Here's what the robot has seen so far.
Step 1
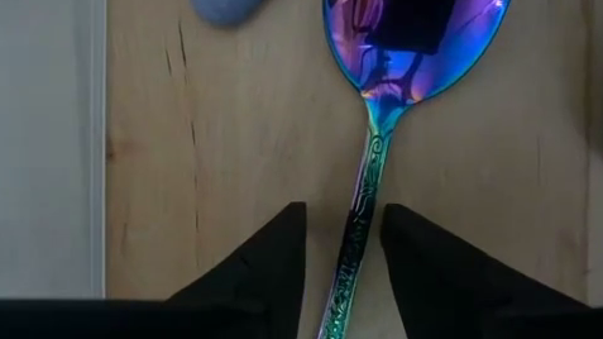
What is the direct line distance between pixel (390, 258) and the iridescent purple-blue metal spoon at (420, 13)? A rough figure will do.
6 centimetres
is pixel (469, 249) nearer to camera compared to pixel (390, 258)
yes
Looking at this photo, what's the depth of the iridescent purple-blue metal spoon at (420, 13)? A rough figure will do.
8 centimetres
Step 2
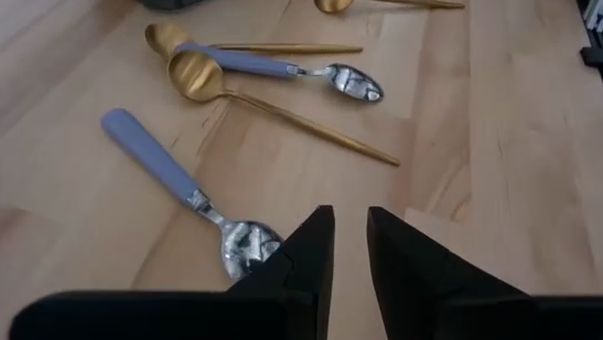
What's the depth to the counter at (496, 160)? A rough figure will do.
27 centimetres
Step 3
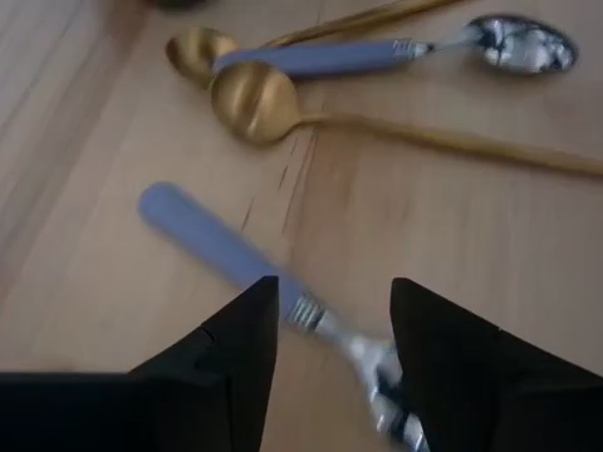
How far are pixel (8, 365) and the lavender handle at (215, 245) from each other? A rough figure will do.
9 centimetres
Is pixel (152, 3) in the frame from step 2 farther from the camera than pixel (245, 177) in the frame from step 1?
yes
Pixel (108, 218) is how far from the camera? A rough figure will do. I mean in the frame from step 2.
20 centimetres
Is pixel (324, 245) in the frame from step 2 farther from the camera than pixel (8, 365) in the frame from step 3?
no
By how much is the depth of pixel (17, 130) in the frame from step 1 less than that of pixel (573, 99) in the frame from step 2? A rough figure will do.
22 centimetres
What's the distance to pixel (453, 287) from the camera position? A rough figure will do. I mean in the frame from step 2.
6 centimetres
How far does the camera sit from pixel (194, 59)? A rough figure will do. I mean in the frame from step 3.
19 centimetres
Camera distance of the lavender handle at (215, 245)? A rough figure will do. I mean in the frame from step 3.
15 centimetres
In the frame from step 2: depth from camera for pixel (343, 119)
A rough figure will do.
26 centimetres
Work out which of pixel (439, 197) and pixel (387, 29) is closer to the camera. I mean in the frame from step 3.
pixel (439, 197)
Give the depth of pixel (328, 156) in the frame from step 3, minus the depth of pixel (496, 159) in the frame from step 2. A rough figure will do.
-10 centimetres
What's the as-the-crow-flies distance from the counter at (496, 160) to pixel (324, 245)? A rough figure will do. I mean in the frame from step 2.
24 centimetres
